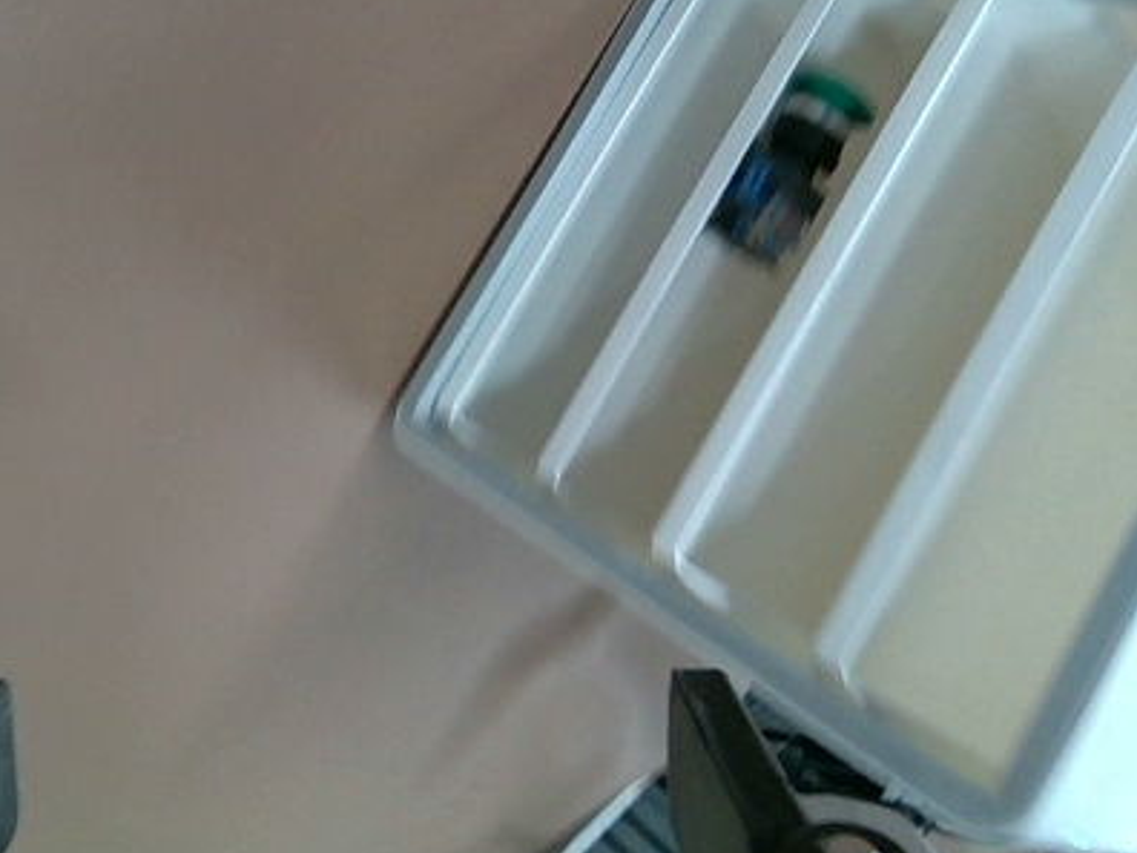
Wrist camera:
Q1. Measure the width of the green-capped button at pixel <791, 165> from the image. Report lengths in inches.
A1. 1.3

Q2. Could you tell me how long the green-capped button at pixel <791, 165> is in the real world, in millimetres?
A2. 78

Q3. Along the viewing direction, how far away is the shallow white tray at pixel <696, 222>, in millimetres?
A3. 454

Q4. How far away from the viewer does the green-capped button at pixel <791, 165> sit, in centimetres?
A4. 44.5

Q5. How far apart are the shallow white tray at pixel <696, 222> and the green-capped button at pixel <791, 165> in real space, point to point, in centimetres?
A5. 4.3

